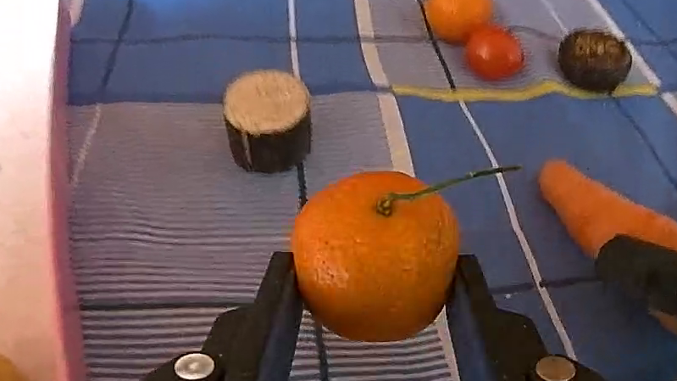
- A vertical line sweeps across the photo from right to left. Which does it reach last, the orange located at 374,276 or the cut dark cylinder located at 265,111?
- The cut dark cylinder.
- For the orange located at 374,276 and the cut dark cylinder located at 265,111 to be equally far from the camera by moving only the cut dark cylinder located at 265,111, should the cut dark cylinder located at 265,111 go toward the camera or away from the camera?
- Toward the camera.
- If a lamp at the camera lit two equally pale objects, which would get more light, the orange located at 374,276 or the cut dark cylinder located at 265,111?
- The orange.
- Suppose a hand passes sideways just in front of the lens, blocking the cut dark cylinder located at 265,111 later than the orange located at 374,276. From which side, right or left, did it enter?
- Right.
